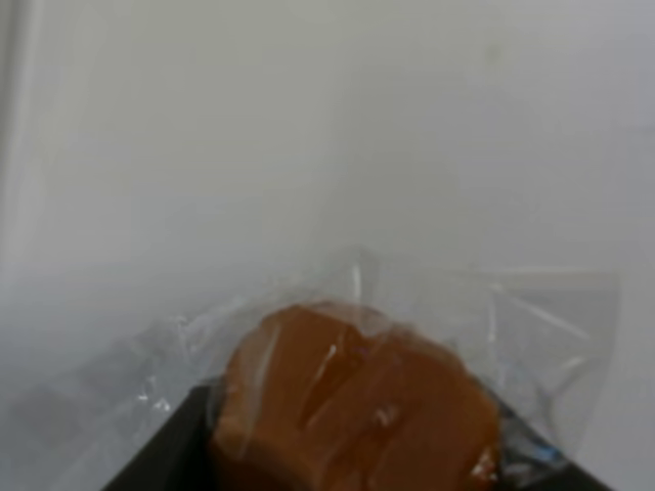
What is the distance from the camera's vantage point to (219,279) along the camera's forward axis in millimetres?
182

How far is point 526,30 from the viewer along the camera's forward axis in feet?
0.53

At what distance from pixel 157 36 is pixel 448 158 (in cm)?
8.6

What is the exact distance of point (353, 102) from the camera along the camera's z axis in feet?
0.56

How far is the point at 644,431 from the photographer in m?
0.18

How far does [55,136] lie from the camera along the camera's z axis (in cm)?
17.8

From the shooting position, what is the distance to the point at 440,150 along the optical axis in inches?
6.73

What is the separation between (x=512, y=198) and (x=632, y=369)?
0.06 m

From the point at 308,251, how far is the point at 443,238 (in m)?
0.04

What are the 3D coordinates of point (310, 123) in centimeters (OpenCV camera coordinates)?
(-0.4, -3.3, 17.2)

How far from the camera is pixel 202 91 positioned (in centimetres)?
17.2

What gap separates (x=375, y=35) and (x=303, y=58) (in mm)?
20

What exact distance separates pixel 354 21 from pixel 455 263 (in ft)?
0.23

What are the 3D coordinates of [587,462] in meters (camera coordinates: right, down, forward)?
(0.077, 0.065, 0.185)

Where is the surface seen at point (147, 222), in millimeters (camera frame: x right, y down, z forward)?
(-52, -6, 181)

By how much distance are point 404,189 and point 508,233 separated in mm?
31

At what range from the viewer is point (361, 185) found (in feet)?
0.57

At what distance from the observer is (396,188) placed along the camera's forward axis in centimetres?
17.4
